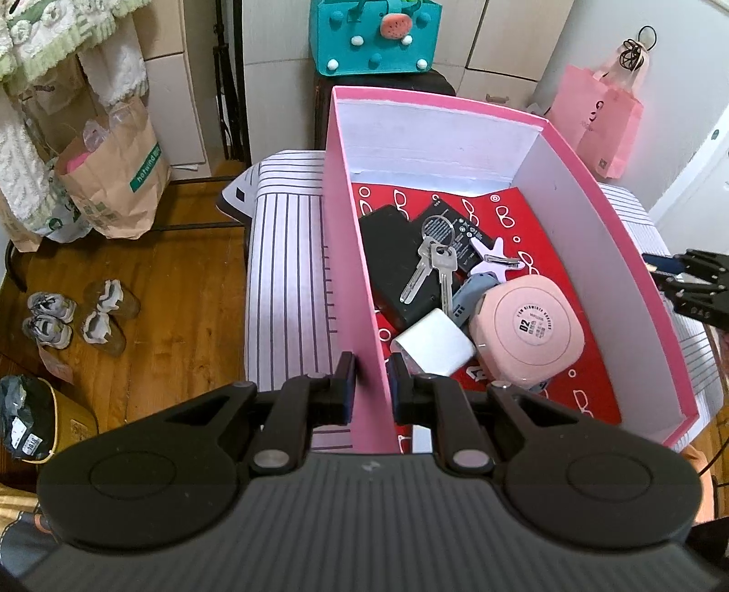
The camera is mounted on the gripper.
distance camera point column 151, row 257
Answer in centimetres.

100.2

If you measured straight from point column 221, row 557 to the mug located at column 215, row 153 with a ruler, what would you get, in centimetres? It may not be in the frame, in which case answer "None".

None

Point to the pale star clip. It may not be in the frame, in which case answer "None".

column 492, row 253

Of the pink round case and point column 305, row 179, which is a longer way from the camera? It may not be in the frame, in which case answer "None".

point column 305, row 179

